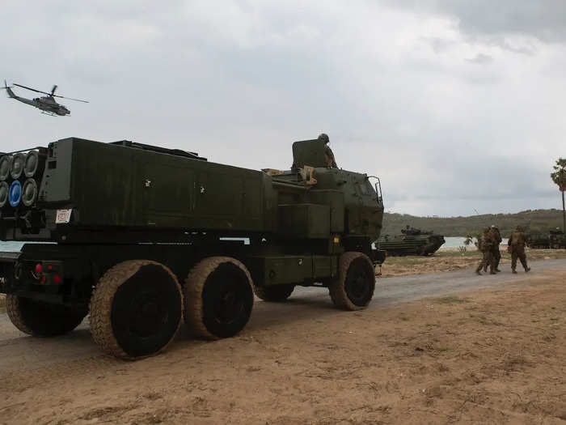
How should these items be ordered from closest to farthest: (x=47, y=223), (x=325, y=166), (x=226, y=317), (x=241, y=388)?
(x=241, y=388) < (x=47, y=223) < (x=226, y=317) < (x=325, y=166)

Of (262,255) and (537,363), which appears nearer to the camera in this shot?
(537,363)

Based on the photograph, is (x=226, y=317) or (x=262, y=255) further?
(x=262, y=255)

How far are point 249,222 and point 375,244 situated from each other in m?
27.7

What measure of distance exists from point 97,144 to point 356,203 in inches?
229

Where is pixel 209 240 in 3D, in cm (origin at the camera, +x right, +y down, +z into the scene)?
(-109, 41, 718)

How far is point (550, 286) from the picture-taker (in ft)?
40.7

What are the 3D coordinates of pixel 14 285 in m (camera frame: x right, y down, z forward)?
(-3.38, 0.91, 6.04)

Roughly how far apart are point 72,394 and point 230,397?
148cm

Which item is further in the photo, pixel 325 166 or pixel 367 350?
pixel 325 166

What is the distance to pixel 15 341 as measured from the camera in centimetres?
669

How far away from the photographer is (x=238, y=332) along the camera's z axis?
6891mm

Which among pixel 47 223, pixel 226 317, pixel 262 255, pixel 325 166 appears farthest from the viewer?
pixel 325 166

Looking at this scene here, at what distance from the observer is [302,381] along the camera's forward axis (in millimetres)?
4648

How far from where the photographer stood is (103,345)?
17.5 feet

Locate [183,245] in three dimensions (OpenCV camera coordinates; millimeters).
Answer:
(-1402, 469, 6801)

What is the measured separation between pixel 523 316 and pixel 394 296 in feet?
11.9

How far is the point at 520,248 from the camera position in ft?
57.6

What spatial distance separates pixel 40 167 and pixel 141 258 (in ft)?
5.33

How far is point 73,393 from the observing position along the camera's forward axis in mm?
4426

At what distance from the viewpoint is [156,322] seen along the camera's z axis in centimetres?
579

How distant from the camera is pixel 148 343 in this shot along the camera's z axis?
18.6 ft

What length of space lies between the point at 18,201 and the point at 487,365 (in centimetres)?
581
